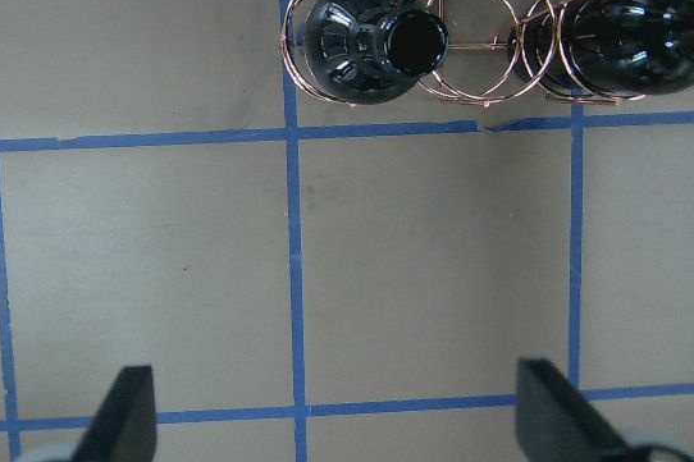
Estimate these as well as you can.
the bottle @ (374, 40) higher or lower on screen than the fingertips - higher
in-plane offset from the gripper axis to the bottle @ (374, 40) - 2.4 cm right and 9.8 cm up
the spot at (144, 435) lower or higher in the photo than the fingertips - lower
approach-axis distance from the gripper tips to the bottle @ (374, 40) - 9.4 cm
